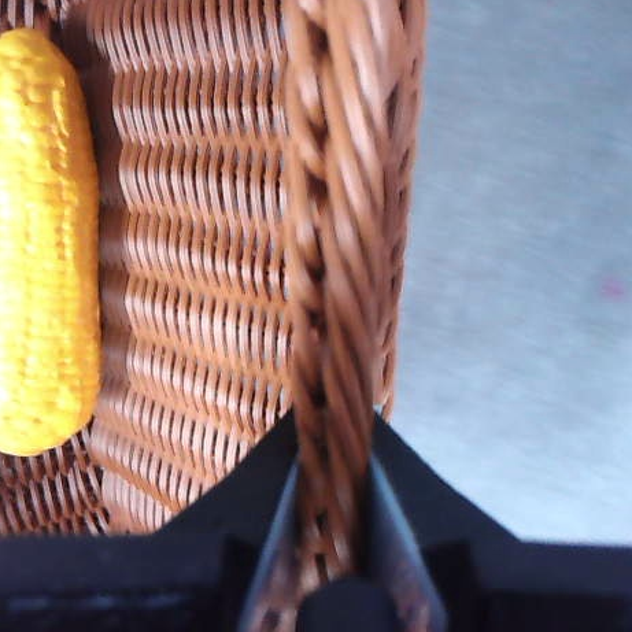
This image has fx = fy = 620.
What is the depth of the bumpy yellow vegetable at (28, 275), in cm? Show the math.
Physical span ~ 14.0 cm
Edges: (28, 29), (28, 454)
Span in pixels = 454 - 29 = 425 px
Depth = focal length * physical span / span in pixels = 620 * 14.0 / 425 = 20.4 cm
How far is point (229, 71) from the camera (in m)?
0.175
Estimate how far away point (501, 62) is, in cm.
28.3
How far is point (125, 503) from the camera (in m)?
0.232
